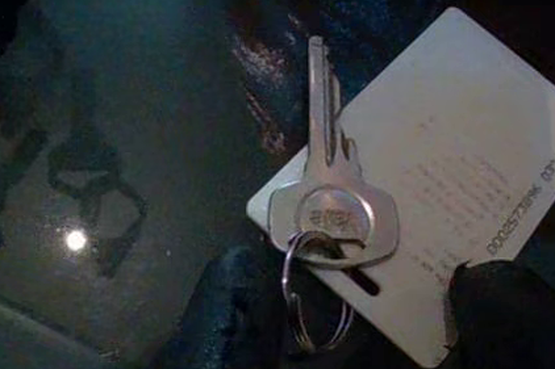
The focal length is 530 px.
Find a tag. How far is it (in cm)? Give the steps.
Position in the image: (475, 143)
Opposite edges: (341, 118), (522, 246)
Size in the image = √((522 − 341)² + (246 − 118)²) = 222 px
Physical size ≈ 5.2 cm
Distance from the camera = focal length × physical size ÷ size in the image = 530 × 5.2 ÷ 222 = 12.4 cm
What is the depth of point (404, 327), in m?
0.11
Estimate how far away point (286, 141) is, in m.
0.12
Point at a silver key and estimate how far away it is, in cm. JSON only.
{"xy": [332, 202], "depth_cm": 11.1}
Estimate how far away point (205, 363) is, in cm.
6.5
